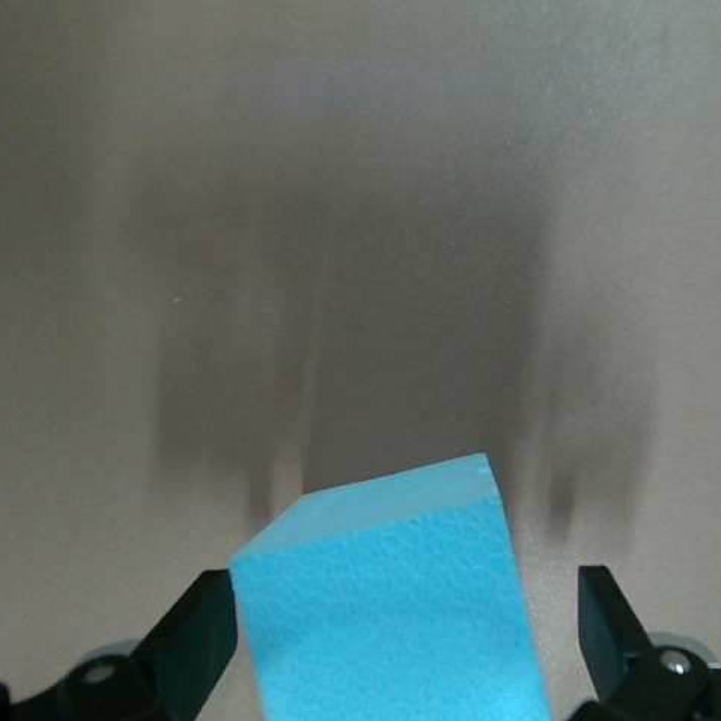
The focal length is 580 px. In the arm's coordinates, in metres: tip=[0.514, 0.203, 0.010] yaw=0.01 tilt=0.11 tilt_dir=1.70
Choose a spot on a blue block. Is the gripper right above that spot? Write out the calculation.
Blue block: pixel (380, 595)
Spot straight below the gripper: (407, 575)
Error right in the image ≈ -0.002 m
Error up in the image ≈ 0.013 m, after correcting for the viewing angle (in raw pixels, the point is below the landing spot)
Image right, in the arm's axes = (cos(yaw), sin(yaw)) = (cos(0.01), sin(0.01)) = (1.000, 0.010)
Image up, in the arm's axes = (-sin(yaw), cos(yaw)) = (-0.010, 1.000)
Move = error right × image right + error up × image up = -0.002 × (1.000, 0.010) + 0.013 × (-0.010, 1.000) = (-0.002, 0.013) m
New position = tip + move = (0.514, 0.203) + (-0.002, 0.013) = (0.512, 0.216) m
Distance to move = √((-0.002)² + 0.013²) = 0.013 m
Lined up (within 0.02 m)? 0.013 < 0.02, so yes
